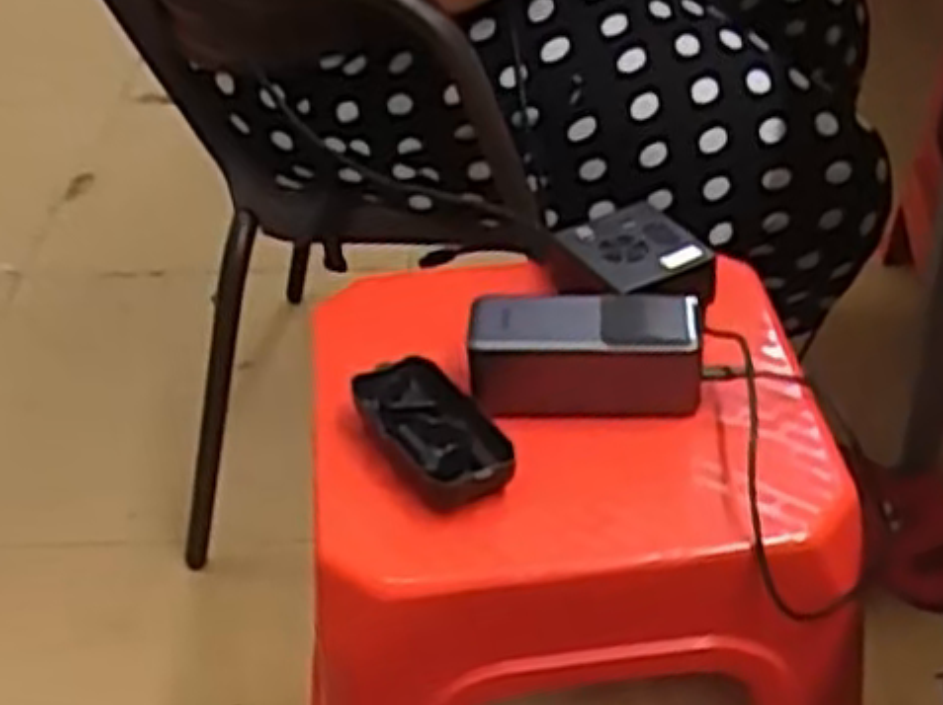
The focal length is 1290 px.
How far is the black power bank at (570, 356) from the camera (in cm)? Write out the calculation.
Edges: (466, 356), (701, 356)
True span ≈ 13.5 cm
Span in pixels = 701 - 466 = 235 px
Distance = focal length * true span / span in pixels = 1290 * 13.5 / 235 = 74.1 cm
